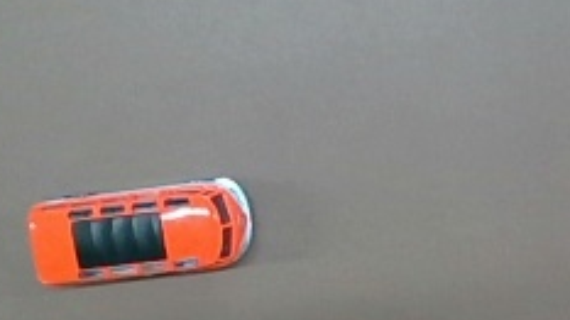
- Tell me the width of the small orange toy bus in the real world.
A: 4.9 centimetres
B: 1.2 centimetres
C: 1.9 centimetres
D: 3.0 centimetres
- A
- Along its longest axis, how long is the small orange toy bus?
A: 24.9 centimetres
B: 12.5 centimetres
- B
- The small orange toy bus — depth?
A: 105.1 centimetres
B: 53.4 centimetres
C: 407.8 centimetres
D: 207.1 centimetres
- B
